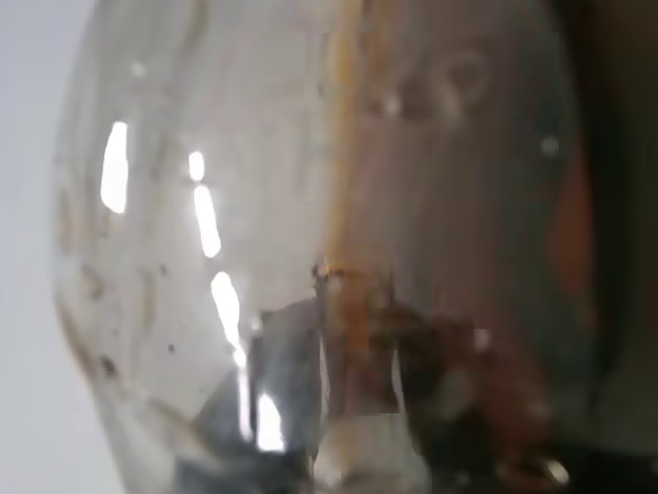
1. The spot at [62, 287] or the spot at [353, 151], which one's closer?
The spot at [353, 151]
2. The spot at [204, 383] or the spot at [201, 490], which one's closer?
The spot at [201, 490]
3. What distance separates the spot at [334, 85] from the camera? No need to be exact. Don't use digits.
One hundred ninety-one millimetres
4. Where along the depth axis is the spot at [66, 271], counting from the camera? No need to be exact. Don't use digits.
Two hundred nine millimetres
